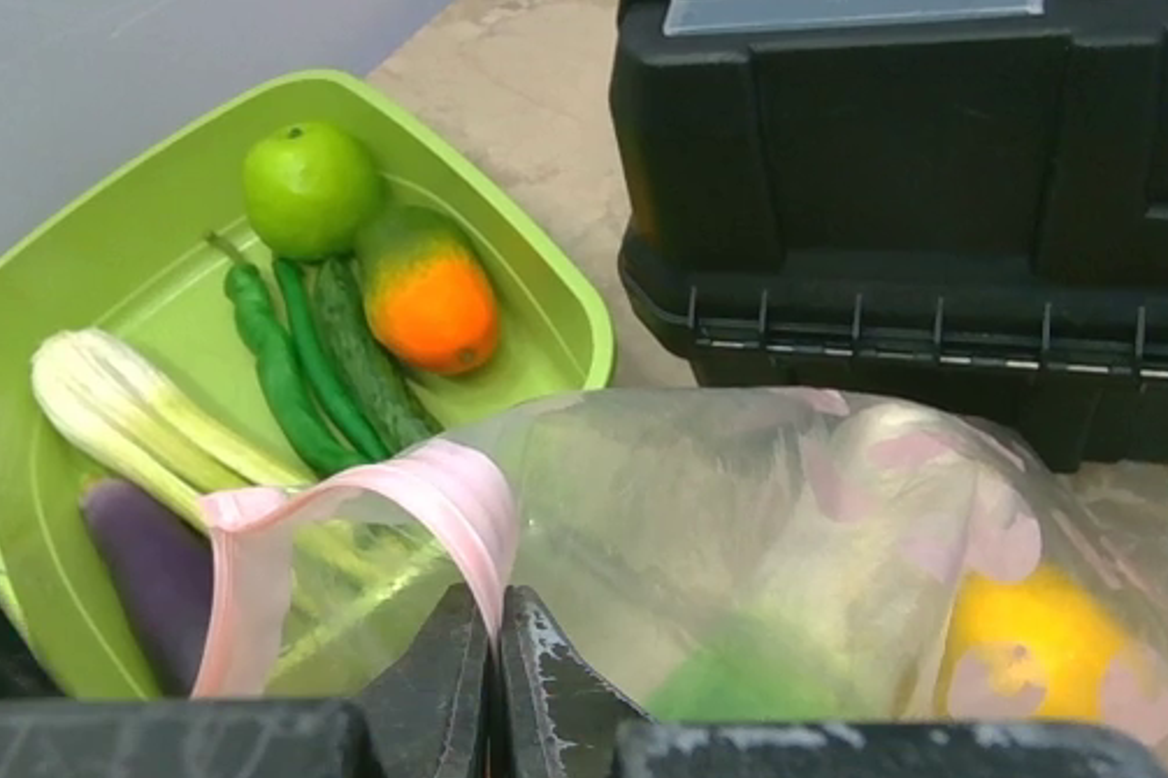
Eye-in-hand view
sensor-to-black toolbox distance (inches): 9.9
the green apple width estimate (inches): 3.1
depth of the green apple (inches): 22.1
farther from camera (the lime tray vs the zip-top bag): lime tray
